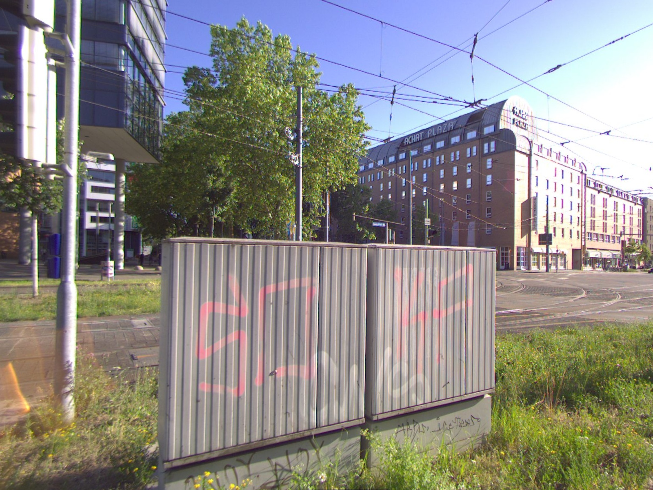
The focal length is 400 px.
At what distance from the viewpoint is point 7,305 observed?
1095 cm

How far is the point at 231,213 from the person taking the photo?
47.5m

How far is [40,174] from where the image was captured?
415 centimetres

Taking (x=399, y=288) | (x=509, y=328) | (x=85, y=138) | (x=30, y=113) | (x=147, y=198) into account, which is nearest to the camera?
(x=399, y=288)

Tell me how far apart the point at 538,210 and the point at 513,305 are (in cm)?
6577

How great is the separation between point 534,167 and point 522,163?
4290 mm

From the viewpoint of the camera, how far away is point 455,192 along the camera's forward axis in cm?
7502

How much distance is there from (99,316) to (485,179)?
2741 inches

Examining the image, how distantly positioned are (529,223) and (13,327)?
72542 mm

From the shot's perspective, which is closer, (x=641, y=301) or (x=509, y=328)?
(x=509, y=328)

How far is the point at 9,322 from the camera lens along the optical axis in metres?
9.42

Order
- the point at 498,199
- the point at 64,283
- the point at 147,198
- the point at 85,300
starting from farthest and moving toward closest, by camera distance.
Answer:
the point at 498,199 > the point at 147,198 > the point at 85,300 > the point at 64,283

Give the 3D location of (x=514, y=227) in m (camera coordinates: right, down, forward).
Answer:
(31.43, -2.87, 64.98)

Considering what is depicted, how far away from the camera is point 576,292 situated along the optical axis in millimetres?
18116

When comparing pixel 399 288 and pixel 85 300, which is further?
pixel 85 300

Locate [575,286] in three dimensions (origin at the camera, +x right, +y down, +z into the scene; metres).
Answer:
(14.15, 2.23, 21.90)

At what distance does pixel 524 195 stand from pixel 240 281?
74236mm

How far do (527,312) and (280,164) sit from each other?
23.7 metres

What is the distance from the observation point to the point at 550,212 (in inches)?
2883

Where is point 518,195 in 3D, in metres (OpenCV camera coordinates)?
(32.58, -8.04, 65.95)

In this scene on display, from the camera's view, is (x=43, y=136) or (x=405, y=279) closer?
(x=405, y=279)

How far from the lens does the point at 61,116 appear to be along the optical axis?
3.94m

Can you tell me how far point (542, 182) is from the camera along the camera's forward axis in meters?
71.3
